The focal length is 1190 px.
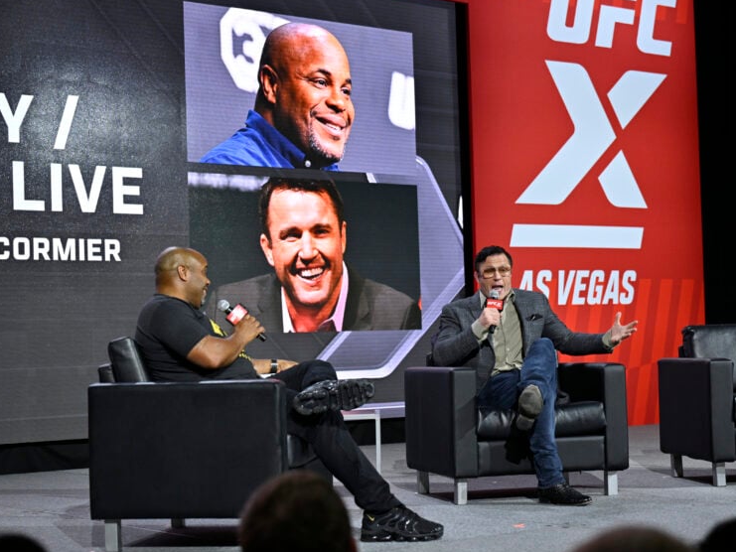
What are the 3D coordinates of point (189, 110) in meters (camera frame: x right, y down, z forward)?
(-1.09, -1.01, 7.36)

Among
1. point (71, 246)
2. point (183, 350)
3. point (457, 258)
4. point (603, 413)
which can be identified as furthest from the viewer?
point (457, 258)

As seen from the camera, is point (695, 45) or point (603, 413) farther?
point (695, 45)

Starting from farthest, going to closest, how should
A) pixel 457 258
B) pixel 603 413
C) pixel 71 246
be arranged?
1. pixel 457 258
2. pixel 71 246
3. pixel 603 413

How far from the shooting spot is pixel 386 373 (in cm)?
793

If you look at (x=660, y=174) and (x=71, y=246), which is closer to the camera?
(x=71, y=246)

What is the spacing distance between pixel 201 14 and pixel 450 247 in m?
2.28

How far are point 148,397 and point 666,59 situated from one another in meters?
6.53

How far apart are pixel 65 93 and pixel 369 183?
204 cm

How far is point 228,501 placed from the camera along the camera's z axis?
4121 mm

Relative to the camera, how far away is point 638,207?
9.21 m

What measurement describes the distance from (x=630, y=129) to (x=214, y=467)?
5950 millimetres

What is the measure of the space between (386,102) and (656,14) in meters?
2.77

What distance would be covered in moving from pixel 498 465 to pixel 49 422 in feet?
9.72

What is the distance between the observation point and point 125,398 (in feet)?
13.8

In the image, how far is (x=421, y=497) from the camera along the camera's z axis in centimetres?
546

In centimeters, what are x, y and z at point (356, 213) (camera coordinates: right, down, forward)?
(-8, -41, 785)

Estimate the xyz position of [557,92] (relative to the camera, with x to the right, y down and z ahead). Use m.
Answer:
(1.42, -1.37, 8.88)

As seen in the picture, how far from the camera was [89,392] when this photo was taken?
426 cm

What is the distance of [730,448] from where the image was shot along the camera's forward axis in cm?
547

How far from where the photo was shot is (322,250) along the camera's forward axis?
7.69 m

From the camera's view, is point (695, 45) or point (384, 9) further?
point (695, 45)

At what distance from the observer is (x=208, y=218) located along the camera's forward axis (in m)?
7.37
